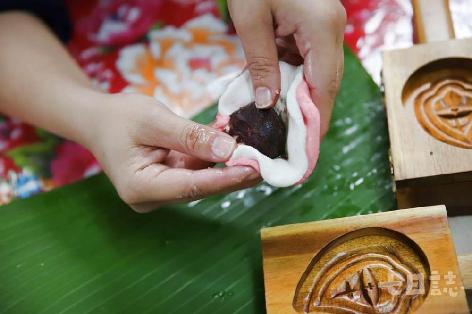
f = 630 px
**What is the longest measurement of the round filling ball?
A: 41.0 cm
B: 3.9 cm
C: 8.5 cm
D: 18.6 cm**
B: 3.9 cm

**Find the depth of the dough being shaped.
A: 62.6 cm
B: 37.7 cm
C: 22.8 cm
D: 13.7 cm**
B: 37.7 cm

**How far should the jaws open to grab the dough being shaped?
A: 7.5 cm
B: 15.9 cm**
A: 7.5 cm

